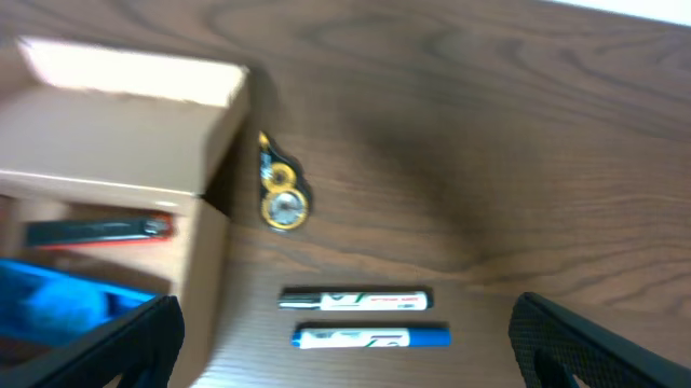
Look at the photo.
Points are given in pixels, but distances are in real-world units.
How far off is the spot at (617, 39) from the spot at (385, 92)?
30.7 centimetres.
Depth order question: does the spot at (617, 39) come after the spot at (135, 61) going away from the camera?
Yes.
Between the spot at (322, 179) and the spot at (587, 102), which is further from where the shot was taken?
The spot at (587, 102).
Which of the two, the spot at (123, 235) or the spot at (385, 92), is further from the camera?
The spot at (385, 92).
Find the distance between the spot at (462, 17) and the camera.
40.8 centimetres.
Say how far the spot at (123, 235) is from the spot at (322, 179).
17.7 centimetres.
